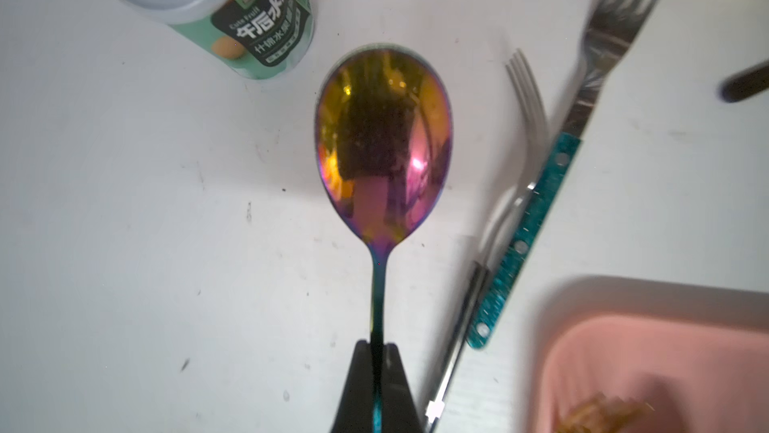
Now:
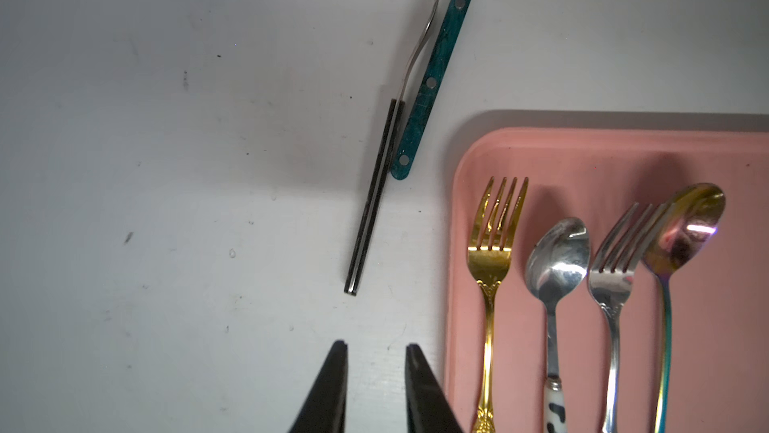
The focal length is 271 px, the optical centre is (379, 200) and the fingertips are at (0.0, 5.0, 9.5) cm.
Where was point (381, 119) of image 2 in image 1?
[457, 276]
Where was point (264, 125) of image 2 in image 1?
[327, 267]
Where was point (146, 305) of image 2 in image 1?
out of view
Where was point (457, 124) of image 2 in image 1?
[549, 288]
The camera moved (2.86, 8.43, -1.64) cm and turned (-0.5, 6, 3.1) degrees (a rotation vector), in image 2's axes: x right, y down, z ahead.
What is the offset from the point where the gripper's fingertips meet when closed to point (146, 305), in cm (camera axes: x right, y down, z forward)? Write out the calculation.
In image 1: out of view, so can't triangulate
Depth by eye ≈ 18.5 cm
Right of the camera ≈ -15.9 cm
Down from the camera ≈ 6.8 cm
Offset = (right, down, depth) − fingertips = (-15.9, 6.8, 18.5) − (0.0, 5.0, 9.5) = (-15.9, 1.8, 9.0) cm
Between the fingers? no
